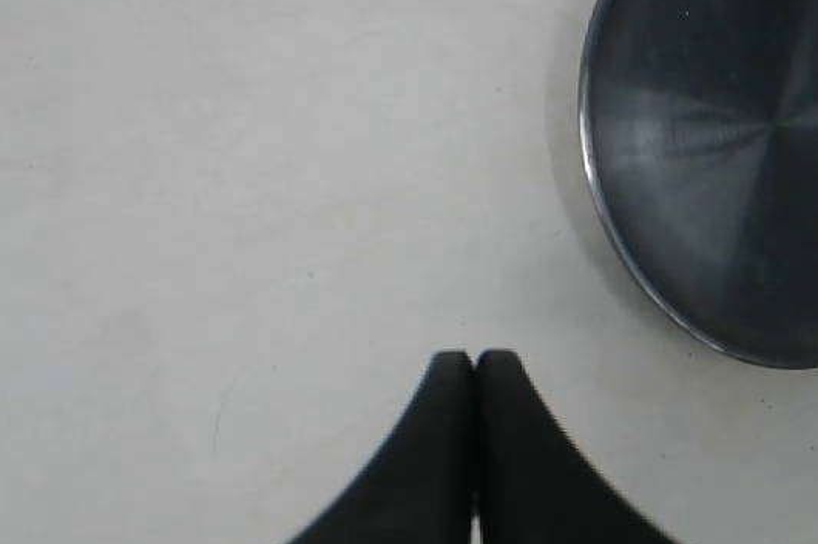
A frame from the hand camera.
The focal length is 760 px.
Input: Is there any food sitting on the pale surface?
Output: No, none is visible.
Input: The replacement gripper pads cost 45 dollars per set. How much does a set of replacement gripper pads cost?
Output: 45 dollars
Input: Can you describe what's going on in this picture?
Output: A pale, slightly marked surface fills most of the view, with a dark, shiny round object with a raised rim partly cut off at the upper right. Two dark gripper fingers poke in from the bottom, close together. Nothing appears to be held between them.
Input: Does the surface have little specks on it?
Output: Yes, a few dark ones.
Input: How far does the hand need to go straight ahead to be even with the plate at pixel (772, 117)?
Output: 215 mm
